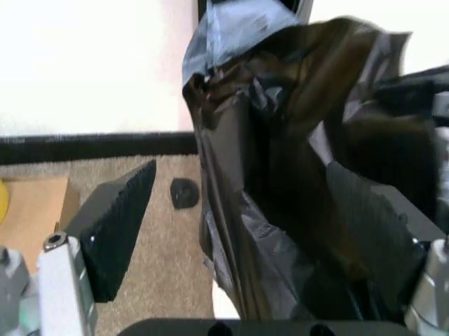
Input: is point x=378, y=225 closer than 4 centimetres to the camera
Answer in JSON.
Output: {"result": false}
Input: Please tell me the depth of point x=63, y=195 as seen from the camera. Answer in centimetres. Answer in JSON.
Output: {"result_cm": 38.3}
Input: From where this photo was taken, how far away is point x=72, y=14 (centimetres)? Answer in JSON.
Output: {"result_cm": 32.6}
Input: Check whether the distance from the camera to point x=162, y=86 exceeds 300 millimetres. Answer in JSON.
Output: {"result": true}
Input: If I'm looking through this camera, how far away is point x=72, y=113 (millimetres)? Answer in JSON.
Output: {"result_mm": 413}
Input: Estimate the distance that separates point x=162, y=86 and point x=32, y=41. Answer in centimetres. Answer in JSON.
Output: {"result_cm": 19.6}
